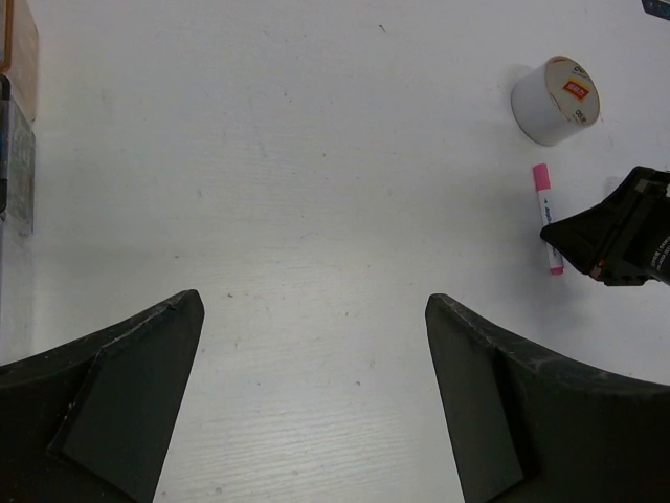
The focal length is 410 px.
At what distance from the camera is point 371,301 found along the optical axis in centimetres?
34.6

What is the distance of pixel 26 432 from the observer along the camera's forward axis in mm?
65

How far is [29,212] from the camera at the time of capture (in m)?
0.26

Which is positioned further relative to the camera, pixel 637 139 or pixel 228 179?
pixel 637 139

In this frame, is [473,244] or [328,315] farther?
[473,244]

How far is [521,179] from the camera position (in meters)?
0.44

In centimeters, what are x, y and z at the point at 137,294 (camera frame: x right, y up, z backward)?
(-13.1, -2.7, -28.2)

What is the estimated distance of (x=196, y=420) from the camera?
279 mm

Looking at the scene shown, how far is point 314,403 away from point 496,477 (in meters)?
0.24

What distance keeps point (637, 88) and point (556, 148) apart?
0.21m

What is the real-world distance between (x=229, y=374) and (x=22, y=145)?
195 mm

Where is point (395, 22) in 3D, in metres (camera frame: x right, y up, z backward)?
(0.070, 0.241, -0.422)

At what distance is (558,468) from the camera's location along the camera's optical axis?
0.218ft

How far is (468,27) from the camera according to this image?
0.46 metres

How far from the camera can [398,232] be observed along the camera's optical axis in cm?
37.0

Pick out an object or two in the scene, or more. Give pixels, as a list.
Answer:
- tape roll [555,100]

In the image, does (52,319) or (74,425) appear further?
(52,319)

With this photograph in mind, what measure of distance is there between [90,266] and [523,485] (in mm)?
281
